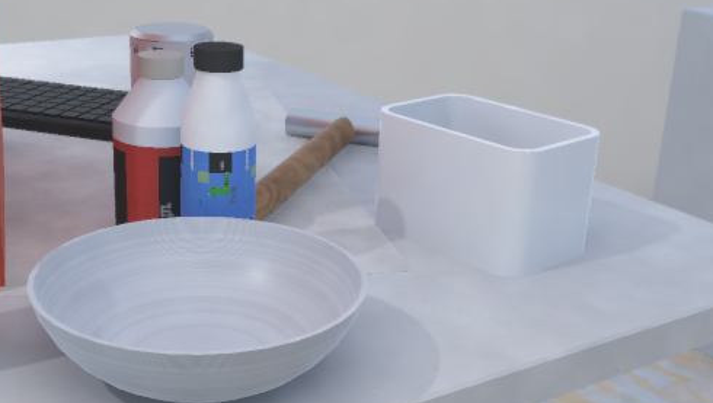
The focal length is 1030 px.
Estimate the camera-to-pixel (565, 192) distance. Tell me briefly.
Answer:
69.2 cm or so.
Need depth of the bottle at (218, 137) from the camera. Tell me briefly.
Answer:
61.4 cm.
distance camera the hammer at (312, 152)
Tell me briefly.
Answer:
Close to 85.0 cm.
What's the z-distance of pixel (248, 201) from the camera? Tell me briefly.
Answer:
It's about 63.9 cm away.
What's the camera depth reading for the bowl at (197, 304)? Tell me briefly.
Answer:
I'd estimate 59.8 cm.
